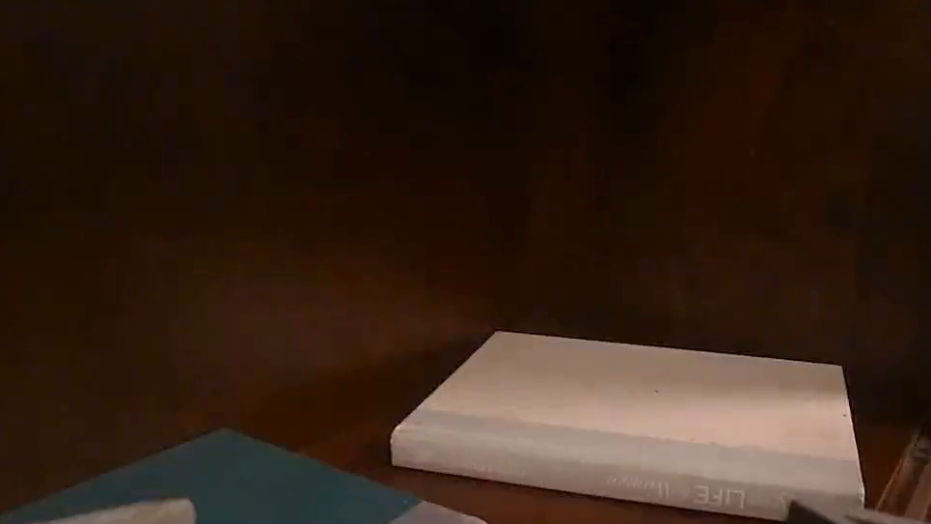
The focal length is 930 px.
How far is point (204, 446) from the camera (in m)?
0.446
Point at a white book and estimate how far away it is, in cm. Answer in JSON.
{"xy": [559, 413], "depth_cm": 52.2}
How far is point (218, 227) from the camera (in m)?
0.453
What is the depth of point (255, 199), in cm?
47.1
